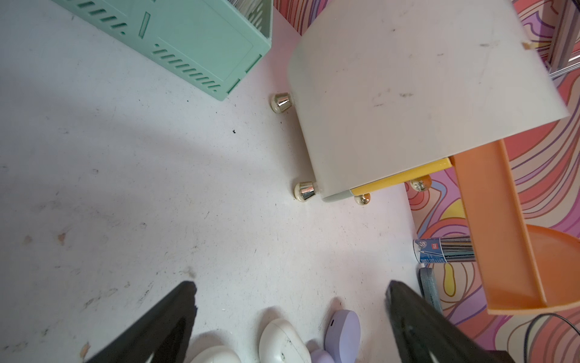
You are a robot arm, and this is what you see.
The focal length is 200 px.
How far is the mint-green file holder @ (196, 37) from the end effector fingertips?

19.3 centimeters.

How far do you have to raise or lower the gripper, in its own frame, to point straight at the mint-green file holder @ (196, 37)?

Up 11.0 centimeters.

